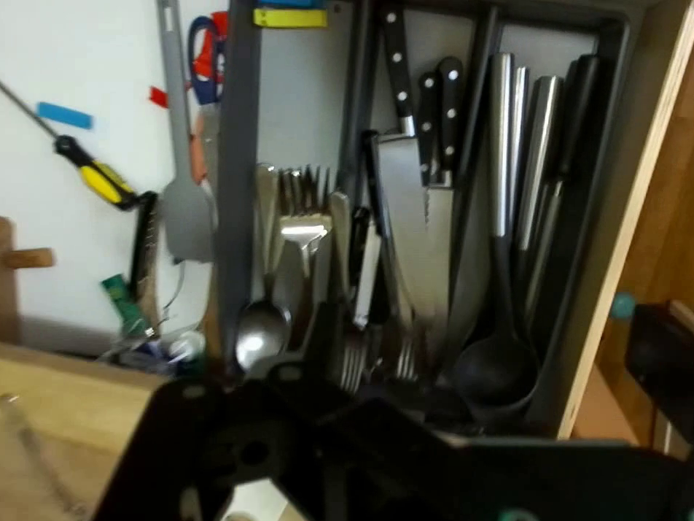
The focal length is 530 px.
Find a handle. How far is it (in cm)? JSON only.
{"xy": [451, 66], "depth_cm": 47.8}
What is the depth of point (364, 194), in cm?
53.2
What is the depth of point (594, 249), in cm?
47.5
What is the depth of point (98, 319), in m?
0.629
